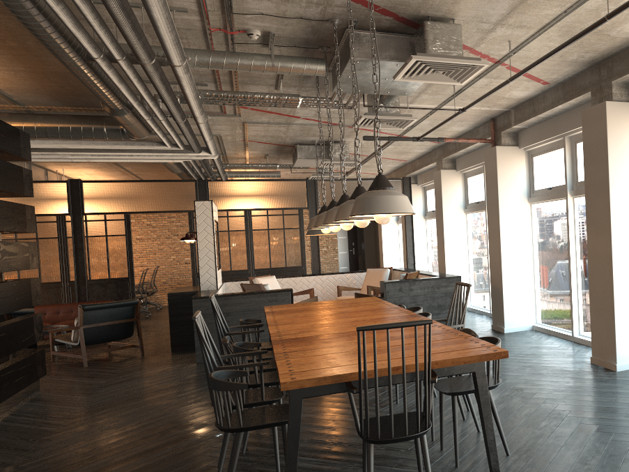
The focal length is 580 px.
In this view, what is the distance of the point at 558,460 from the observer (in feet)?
10.7

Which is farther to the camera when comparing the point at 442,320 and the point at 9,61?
the point at 9,61

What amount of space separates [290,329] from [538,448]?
6.64ft

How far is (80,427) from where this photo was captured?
5653mm

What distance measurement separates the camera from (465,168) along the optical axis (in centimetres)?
1022

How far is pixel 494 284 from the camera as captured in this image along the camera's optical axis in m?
8.17

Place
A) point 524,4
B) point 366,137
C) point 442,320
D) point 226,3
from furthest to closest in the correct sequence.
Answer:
point 366,137
point 442,320
point 226,3
point 524,4

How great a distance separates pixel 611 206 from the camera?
5.10 meters

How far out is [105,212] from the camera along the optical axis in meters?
12.1

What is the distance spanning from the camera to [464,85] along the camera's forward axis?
6351 millimetres

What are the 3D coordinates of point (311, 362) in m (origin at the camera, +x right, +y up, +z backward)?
(-0.01, -0.67, -3.25)

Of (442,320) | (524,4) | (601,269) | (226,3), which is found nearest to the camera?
(524,4)

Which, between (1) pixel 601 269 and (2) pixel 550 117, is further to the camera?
(2) pixel 550 117

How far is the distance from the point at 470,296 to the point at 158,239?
9100 millimetres

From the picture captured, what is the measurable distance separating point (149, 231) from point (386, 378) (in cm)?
1444

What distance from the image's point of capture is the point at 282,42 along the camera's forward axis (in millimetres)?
5231

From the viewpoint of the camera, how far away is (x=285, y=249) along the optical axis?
13454 mm

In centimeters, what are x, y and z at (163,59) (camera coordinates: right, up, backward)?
(-107, 133, -504)

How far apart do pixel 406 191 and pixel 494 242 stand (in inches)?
186

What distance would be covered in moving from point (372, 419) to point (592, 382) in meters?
2.74

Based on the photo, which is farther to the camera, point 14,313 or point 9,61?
point 14,313

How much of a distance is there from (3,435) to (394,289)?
174 inches

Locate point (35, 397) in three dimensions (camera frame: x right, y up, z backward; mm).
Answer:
(-2656, -1648, -7074)
